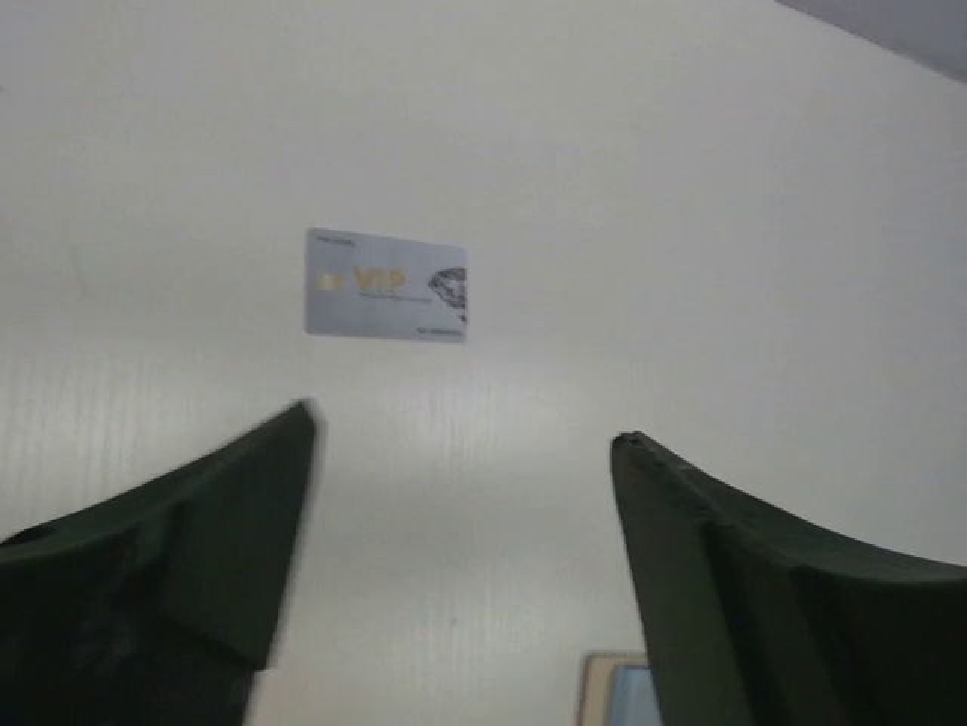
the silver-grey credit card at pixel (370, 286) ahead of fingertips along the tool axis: 14.5 centimeters.
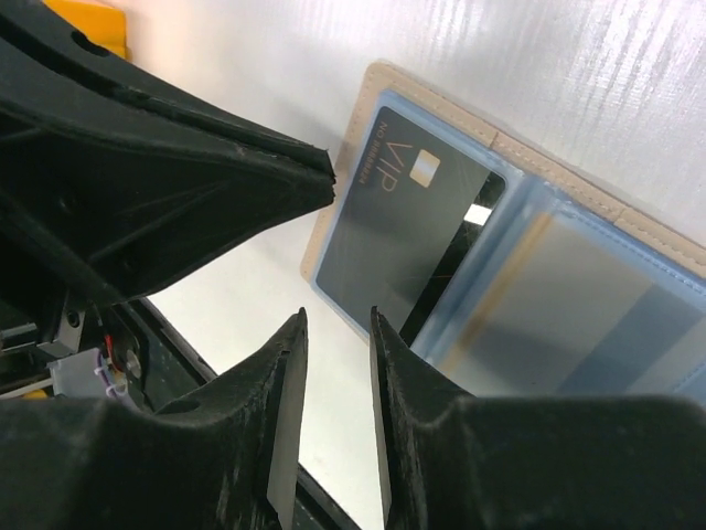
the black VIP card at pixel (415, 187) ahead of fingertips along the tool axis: 4.2 centimeters.
